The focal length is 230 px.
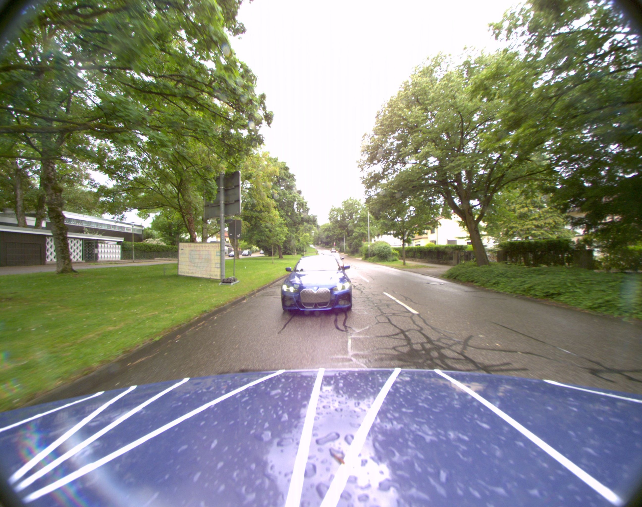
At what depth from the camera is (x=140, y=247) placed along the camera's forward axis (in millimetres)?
33112

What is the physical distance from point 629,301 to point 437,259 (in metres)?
18.8

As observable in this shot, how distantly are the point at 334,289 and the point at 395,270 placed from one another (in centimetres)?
1437

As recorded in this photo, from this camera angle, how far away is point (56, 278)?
10162 mm

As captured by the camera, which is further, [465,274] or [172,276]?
[172,276]

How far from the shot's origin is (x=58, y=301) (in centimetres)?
646

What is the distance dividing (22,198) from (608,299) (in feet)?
134

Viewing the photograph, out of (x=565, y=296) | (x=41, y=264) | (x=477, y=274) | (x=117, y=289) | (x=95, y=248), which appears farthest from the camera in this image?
(x=95, y=248)

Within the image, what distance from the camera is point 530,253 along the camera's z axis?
1331cm

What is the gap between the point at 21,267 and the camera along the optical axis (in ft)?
58.7

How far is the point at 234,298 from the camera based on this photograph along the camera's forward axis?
7.76m

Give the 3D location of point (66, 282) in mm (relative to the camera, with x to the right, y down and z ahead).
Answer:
(-10938, 1119, 9664)

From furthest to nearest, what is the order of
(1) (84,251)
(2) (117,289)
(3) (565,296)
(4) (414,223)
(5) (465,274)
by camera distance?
1. (1) (84,251)
2. (4) (414,223)
3. (5) (465,274)
4. (2) (117,289)
5. (3) (565,296)

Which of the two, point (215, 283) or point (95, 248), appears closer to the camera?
point (215, 283)

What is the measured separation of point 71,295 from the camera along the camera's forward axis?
7.21 meters

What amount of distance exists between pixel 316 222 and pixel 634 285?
31.8 metres

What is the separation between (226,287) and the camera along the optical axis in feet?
32.0

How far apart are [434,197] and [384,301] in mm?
12544

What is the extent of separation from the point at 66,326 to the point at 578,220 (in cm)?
1883

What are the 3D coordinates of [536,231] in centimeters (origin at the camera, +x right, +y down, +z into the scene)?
(1660, -189, 1748)

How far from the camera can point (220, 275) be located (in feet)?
34.0

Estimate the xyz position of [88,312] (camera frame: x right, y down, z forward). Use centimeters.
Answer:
(-596, 142, 574)

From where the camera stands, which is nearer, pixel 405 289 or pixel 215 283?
pixel 405 289
